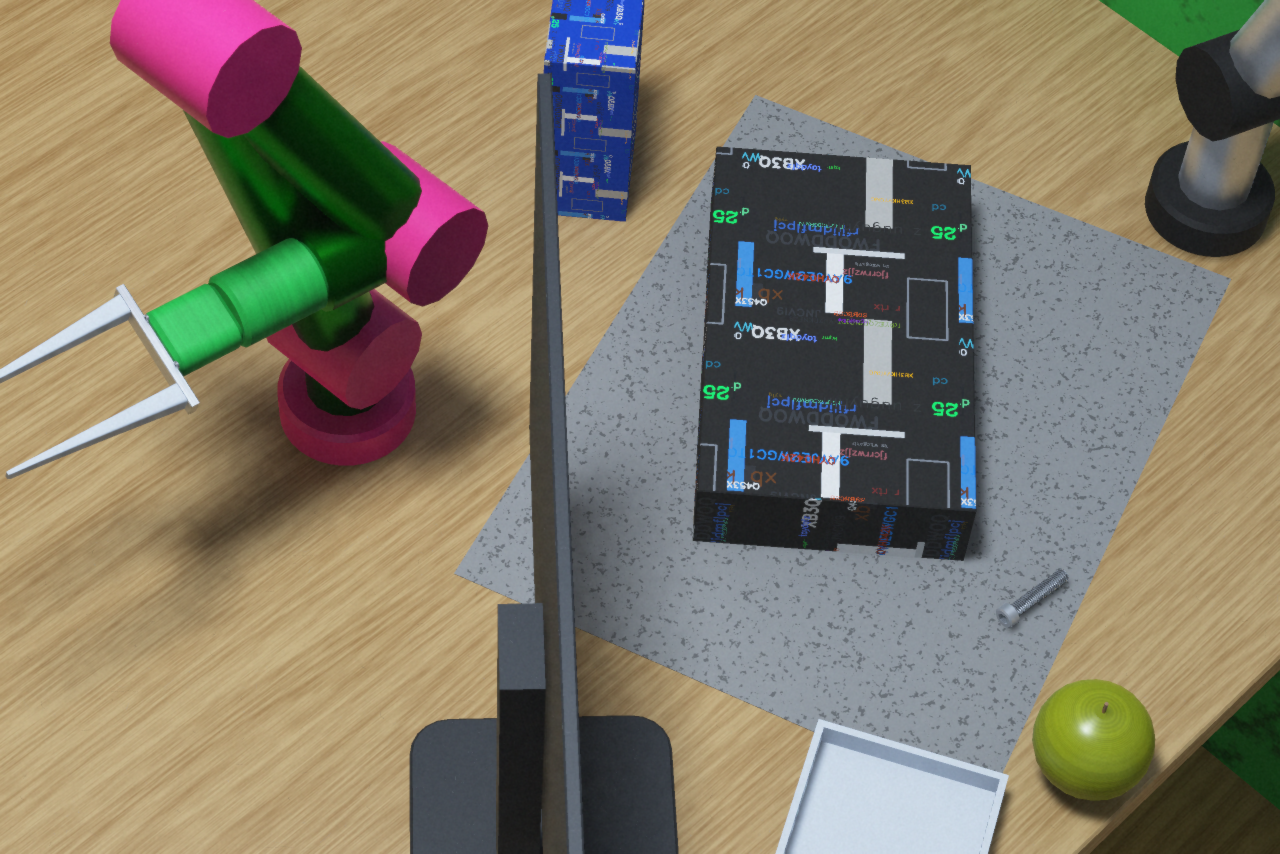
Grasp planning: width of the box at pixel (837,356)? Answer: 19 centimetres, roughly.
camera to the box at pixel (837,356) distance pls Answer: It's roughly 193 centimetres from the lens.
